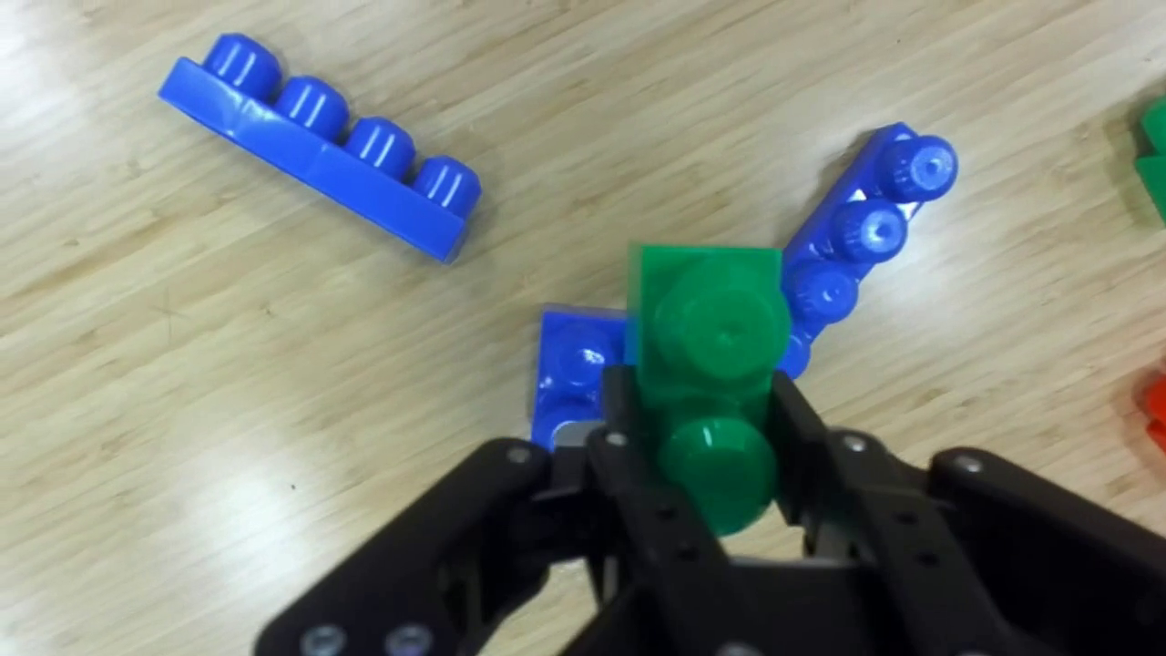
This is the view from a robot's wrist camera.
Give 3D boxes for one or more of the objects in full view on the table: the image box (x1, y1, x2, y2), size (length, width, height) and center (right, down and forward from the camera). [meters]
- blue toy block: [159, 34, 481, 263]; [0.127, 0.039, 0.032]; [-0.101, -0.076, 0.279] m

